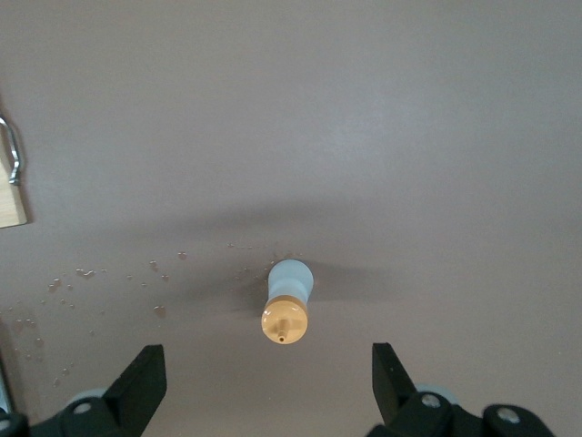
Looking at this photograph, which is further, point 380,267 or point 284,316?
point 380,267

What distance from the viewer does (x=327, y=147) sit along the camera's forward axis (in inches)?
20.90

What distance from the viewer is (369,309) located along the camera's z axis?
562mm

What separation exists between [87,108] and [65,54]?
86 mm

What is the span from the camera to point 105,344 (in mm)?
590

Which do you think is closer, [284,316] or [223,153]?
[284,316]

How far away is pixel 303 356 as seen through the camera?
0.577 metres

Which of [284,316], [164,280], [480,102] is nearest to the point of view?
[284,316]

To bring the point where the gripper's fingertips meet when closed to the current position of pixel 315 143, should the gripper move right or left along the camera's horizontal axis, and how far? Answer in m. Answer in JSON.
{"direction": "right", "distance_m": 0.044}

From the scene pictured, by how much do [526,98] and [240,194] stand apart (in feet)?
1.461

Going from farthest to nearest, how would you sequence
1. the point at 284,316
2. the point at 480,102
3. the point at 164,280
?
the point at 164,280 → the point at 480,102 → the point at 284,316

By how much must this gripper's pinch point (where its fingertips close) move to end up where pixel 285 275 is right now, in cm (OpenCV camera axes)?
(0.1, 1.7, 32.7)

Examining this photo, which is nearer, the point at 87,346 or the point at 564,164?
the point at 564,164

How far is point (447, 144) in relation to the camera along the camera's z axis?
1.712ft

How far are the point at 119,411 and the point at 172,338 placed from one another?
51.1 cm

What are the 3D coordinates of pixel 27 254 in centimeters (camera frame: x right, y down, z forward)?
(-43.8, 5.7, 57.4)

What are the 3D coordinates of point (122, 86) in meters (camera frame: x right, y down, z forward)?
(-0.260, -0.202, 0.532)

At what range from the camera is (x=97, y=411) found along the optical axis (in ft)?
0.332

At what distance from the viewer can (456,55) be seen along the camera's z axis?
0.504 metres

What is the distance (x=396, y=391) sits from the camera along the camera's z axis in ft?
0.378

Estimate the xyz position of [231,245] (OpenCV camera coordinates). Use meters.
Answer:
(-0.098, 0.040, 0.557)

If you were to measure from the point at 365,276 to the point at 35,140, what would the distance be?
22.10 inches

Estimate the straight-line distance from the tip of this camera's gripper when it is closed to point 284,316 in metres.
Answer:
0.243

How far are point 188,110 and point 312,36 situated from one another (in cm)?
21.3

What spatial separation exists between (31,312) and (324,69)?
0.621 metres

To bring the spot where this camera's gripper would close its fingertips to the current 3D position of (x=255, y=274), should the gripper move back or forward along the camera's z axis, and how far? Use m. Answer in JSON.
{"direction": "forward", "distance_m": 0.398}

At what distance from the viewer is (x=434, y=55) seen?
50.6 cm
